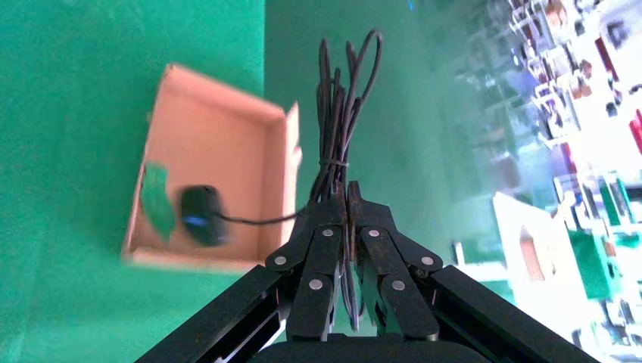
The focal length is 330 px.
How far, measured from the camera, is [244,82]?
50.2cm

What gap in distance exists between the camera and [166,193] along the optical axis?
388mm

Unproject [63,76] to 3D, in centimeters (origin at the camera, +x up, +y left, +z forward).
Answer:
(11.5, 27.6, 34.7)

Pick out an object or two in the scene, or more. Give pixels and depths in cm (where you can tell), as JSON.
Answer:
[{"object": "box", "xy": [219, 143], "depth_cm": 45.0}, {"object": "bundled thin mouse cable", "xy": [341, 105]}]

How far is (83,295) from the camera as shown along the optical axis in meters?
0.32

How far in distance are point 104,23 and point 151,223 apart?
0.809 ft

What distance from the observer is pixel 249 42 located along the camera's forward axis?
0.53 meters

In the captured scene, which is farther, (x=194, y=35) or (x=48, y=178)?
(x=194, y=35)

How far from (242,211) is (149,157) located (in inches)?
5.15

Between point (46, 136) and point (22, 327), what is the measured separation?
0.18 meters

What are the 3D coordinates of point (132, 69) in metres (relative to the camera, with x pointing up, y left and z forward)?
(0.141, 0.231, 0.397)

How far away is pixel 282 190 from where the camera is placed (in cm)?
45.0

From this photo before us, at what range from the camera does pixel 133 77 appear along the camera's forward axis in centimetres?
39.5

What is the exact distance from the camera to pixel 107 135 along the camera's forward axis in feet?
1.19

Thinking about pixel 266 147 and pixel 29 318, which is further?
pixel 266 147

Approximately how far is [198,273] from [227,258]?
38mm

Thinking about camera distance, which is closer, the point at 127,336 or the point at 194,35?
the point at 127,336

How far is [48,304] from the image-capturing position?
0.30 meters
